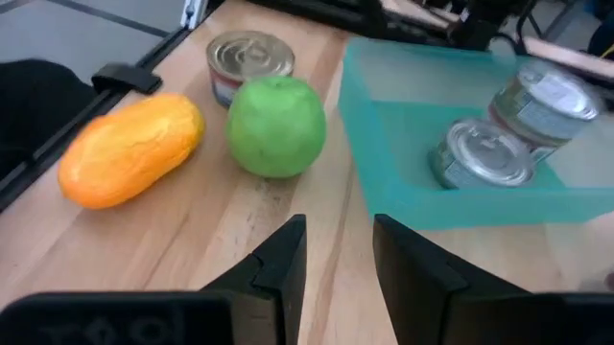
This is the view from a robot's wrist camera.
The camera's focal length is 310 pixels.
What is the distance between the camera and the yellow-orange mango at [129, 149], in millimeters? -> 203 millimeters.
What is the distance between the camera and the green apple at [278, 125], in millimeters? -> 222 millimeters.
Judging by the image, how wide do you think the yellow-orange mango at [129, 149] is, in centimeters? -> 5.6 centimeters.
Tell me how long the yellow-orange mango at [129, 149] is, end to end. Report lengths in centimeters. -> 10.6 centimeters.
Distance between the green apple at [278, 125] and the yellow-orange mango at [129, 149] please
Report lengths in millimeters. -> 100 millimeters.
